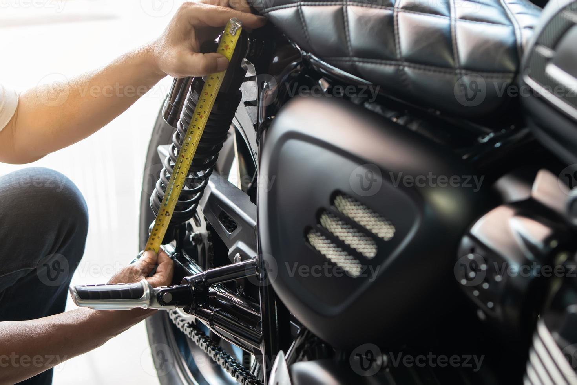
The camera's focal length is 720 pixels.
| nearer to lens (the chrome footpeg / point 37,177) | The chrome footpeg. |
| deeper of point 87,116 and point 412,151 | Point 87,116. |
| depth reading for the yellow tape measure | 95.8 cm. |
